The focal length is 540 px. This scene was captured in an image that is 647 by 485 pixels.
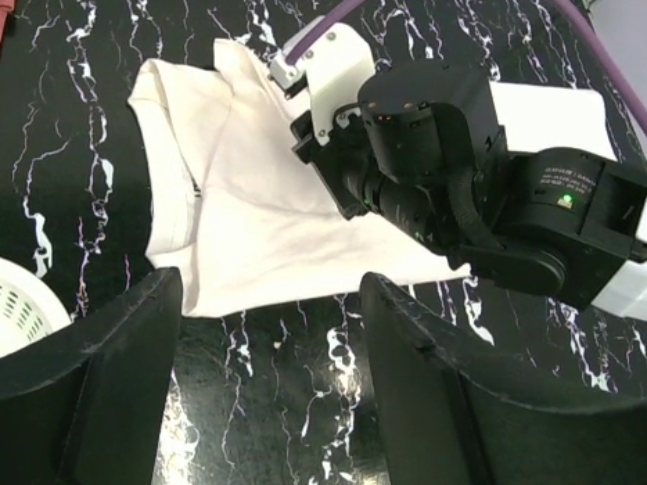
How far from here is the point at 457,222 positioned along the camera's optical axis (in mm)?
319

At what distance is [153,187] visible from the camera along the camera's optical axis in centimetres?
46.2

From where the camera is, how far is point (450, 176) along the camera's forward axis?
0.31 meters

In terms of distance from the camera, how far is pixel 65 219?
422 mm

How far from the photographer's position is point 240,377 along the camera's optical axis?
17.90 inches

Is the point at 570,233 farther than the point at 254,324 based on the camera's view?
No

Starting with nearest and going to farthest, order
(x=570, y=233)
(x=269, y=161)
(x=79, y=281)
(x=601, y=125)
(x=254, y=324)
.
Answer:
(x=570, y=233) < (x=79, y=281) < (x=254, y=324) < (x=269, y=161) < (x=601, y=125)

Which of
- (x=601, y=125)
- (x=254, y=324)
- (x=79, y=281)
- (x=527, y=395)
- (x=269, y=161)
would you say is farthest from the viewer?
(x=601, y=125)

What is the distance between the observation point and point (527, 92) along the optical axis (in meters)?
0.73

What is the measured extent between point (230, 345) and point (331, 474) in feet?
0.46

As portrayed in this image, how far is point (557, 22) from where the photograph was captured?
824 mm

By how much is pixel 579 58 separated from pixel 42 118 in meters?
0.75

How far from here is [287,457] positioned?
1.493ft

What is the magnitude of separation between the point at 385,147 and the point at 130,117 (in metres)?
0.27

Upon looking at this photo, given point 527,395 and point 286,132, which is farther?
point 286,132

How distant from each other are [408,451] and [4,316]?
0.36 m

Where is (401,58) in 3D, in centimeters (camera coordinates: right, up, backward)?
(9.3, 22.2, -65.0)

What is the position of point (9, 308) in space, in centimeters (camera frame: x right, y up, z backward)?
(-21.3, -4.5, -35.1)

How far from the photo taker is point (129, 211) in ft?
1.47

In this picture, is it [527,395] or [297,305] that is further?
[297,305]

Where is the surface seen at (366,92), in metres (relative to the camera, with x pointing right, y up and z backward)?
(0.025, 0.087, -0.312)

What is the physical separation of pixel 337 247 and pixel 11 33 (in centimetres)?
34.9

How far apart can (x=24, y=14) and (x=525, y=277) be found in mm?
463
